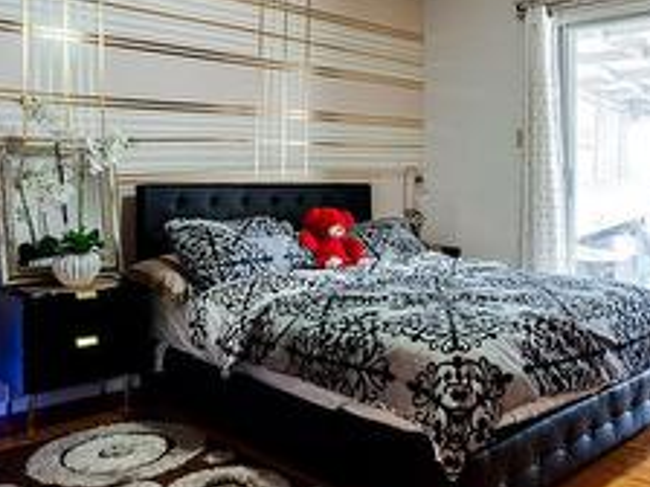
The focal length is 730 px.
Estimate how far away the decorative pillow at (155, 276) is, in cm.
373.8
